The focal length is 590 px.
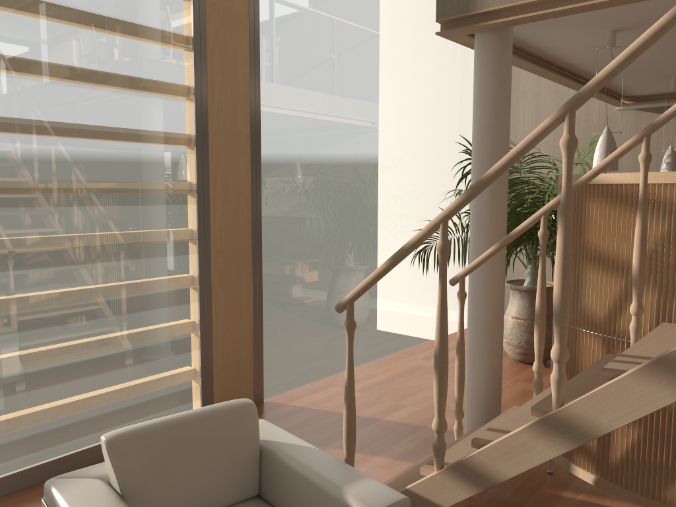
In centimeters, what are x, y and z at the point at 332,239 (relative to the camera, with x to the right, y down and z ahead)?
(-5, -12, 486)

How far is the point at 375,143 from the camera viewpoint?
5218 mm

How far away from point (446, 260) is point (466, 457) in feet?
2.24

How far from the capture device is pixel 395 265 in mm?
2184

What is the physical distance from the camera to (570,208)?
1756mm

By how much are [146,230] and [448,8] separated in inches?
83.9

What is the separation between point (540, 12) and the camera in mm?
2795

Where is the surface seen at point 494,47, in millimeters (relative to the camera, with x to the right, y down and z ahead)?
(827, -1090, 3103)

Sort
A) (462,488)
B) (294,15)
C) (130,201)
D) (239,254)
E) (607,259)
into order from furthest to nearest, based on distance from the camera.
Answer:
1. (294,15)
2. (239,254)
3. (130,201)
4. (607,259)
5. (462,488)

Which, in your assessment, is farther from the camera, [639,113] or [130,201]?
[639,113]

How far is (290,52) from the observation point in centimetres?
435

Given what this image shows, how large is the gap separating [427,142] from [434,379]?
413 cm

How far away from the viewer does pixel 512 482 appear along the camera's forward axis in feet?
10.3

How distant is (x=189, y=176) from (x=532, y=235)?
3120 mm

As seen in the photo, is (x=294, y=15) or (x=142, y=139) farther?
(x=294, y=15)

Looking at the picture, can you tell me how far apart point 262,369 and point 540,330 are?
222 centimetres

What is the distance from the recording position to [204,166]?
3808 mm

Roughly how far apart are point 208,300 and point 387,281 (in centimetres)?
209

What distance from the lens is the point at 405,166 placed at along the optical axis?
5.60 meters

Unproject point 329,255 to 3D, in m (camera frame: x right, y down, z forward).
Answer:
(-0.07, 0.02, 4.85)

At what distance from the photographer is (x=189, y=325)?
3804 mm

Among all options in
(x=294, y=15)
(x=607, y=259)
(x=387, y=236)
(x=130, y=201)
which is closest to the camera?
(x=607, y=259)

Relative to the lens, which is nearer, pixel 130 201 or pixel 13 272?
pixel 13 272
